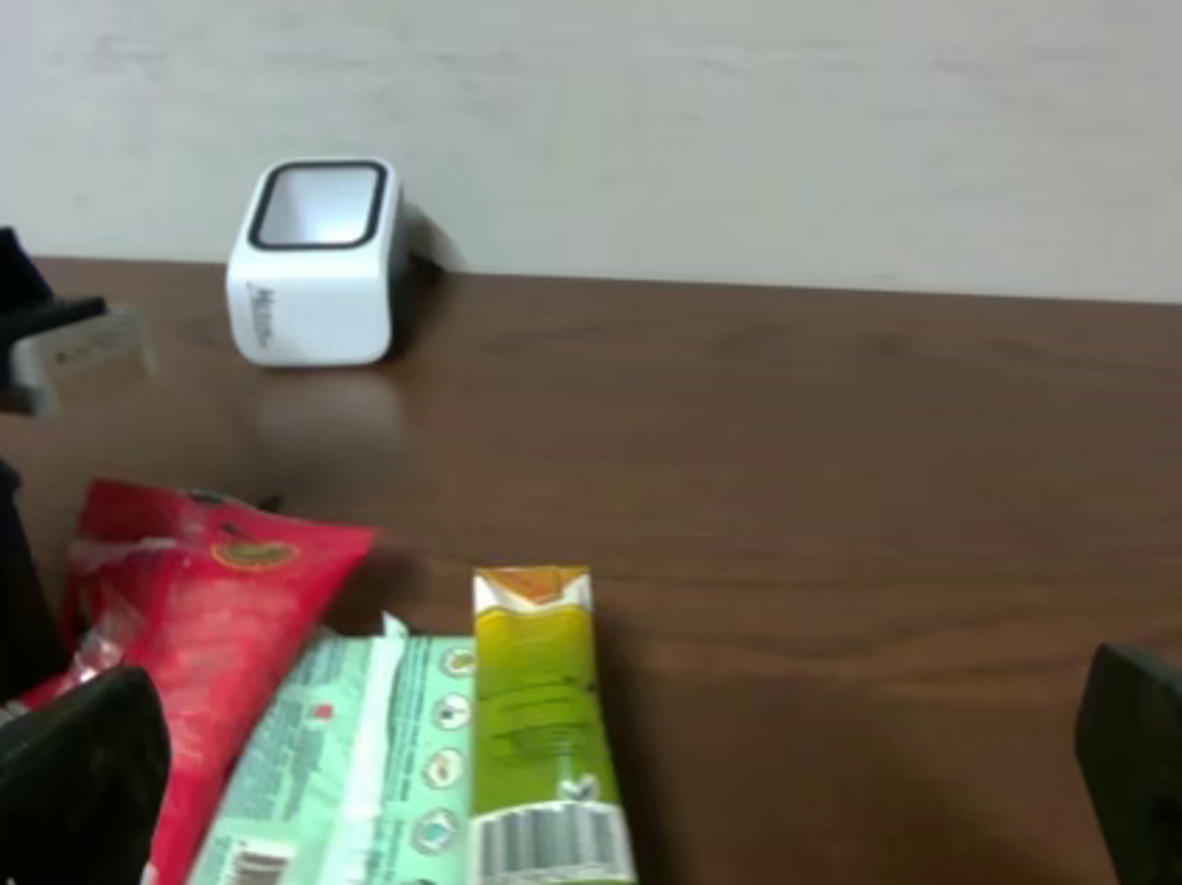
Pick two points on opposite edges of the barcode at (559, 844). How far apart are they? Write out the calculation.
Real span ≈ 3.5 cm
Edges: (471, 854), (627, 838)
Span in pixels = sqrt((627 - 471)^2 + (854 - 838)^2) = 157 px
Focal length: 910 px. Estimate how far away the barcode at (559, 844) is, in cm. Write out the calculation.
Depth = focal length * real span / span in pixels = 910 * 3.5 / 157 = 20.3 cm
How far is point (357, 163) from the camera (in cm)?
55.0
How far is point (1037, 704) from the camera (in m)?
0.306
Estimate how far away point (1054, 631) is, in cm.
33.4
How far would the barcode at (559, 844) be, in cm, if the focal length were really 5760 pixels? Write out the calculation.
Depth = focal length * real span / span in pixels = 5760 * 3.5 / 157 = 128.4 cm
